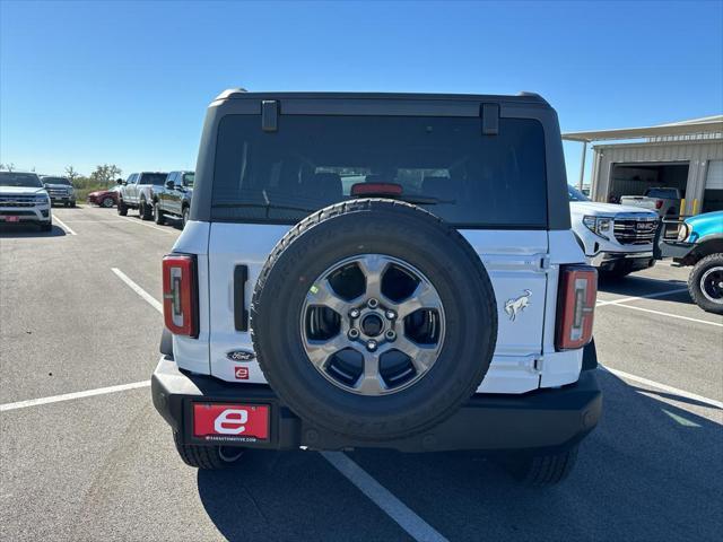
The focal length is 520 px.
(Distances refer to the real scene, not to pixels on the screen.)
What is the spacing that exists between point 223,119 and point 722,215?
8345mm

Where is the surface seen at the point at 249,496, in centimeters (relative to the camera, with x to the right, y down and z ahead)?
(-60, 121, 281)

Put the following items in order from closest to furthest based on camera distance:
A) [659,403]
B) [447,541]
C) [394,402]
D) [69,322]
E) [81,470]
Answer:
1. [394,402]
2. [447,541]
3. [81,470]
4. [659,403]
5. [69,322]

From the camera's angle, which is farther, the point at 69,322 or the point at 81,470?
the point at 69,322

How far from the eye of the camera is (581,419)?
234 cm

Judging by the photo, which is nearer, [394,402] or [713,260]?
[394,402]

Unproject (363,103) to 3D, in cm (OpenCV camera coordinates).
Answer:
(1, -79, 247)

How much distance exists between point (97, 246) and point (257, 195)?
12491 millimetres

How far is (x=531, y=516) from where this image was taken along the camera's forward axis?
271 centimetres

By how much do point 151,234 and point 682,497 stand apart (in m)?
16.5

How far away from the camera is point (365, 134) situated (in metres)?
2.53

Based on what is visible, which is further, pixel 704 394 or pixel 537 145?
pixel 704 394

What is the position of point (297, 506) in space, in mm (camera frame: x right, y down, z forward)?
(-332, 1227, 2725)

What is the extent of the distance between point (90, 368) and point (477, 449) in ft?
12.5

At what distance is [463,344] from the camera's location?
6.71 ft

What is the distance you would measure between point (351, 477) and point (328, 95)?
2095mm

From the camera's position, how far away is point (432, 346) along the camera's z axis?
211 cm

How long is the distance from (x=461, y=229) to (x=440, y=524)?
4.82 feet

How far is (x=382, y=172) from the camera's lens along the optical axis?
8.43 ft

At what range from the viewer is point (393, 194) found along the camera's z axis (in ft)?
7.88

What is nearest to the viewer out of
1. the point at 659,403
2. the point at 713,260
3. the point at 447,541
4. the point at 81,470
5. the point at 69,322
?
the point at 447,541

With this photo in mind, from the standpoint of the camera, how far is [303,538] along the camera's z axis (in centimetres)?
248

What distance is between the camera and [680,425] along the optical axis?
383 cm
